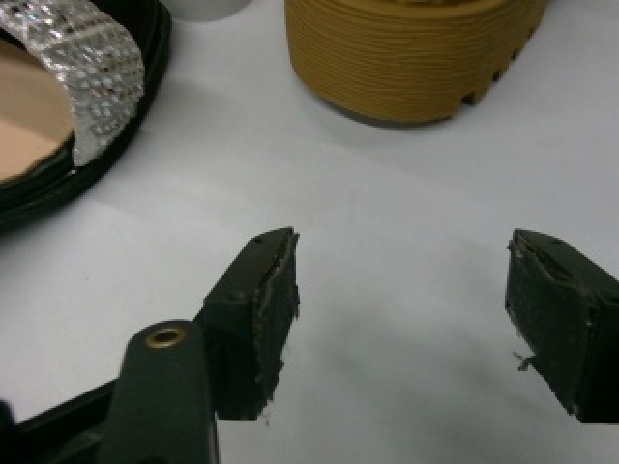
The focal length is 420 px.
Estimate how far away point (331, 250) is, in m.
0.134
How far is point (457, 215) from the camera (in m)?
0.141
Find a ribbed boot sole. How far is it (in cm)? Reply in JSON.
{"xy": [411, 51], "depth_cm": 13.3}
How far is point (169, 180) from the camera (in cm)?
15.0
